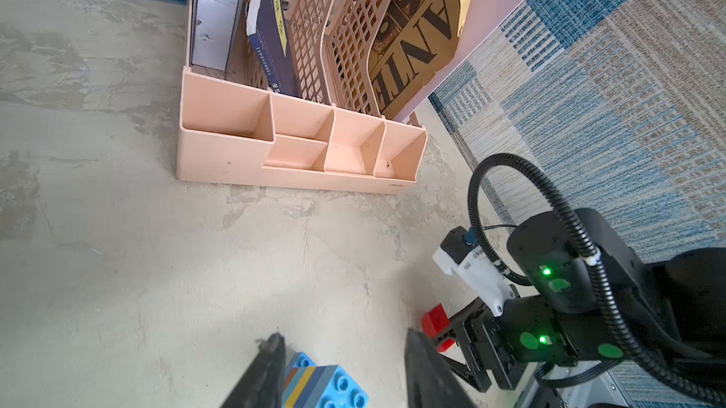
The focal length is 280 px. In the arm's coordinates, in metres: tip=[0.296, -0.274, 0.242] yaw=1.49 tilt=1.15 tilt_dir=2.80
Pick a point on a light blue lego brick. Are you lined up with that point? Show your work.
Light blue lego brick: at (337, 402)
Where the gripper would land if it went straight down: (230, 377)
Gap right in the image: about 0.049 m
Gap up in the image: about -0.016 m
Image right, in the arm's axes = (cos(yaw), sin(yaw)) = (cos(1.49), sin(1.49)) = (0.081, 0.997)
Image up, in the arm's axes = (-sin(yaw), cos(yaw)) = (-0.997, 0.081)
Move = gap right * image right + gap up * image up = 0.049 * (0.081, 0.997) + (-0.016) * (-0.997, 0.081) = (0.020, 0.048) m
Target = tip + move = (0.296, -0.274) + (0.020, 0.048) = (0.316, -0.226) m
Length of the move = sqrt(0.020^2 + 0.048^2) = 0.052 m
Lined up (within 0.02 m)? 0.052 >= 0.02, so no
